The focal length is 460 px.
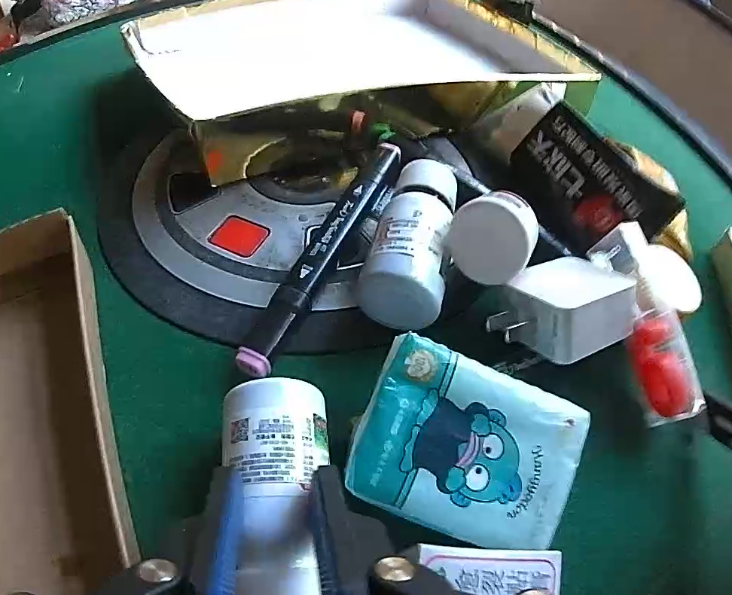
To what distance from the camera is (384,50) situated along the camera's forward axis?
1.183 feet

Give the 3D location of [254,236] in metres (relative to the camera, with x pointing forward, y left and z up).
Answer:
(0.213, 0.052, 0.030)

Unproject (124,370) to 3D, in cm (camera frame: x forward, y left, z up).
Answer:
(16.6, 9.6, -2.8)

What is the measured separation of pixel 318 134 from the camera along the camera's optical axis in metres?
0.24

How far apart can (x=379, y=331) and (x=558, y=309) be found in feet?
0.24

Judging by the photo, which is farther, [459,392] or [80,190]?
[80,190]

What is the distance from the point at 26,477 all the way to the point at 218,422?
0.260 ft

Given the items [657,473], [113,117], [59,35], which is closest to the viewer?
[657,473]

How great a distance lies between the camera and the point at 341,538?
0.279 feet

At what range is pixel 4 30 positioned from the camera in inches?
47.52

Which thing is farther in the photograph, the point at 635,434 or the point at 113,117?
the point at 113,117

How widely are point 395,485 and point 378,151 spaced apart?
6.74 inches

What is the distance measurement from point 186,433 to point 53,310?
89mm

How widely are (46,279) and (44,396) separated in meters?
0.06

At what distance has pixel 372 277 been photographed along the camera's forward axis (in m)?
0.17

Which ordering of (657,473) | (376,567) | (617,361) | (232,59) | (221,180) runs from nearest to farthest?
(376,567), (657,473), (617,361), (221,180), (232,59)

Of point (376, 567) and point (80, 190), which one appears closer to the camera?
point (376, 567)

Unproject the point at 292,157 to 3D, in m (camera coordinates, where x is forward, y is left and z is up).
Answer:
(0.246, 0.038, 0.077)

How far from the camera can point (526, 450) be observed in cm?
13.4

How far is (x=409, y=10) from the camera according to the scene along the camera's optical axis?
0.43 metres

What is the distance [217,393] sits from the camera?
165mm

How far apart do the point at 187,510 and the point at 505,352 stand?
0.14 meters

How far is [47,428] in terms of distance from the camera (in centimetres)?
14.0
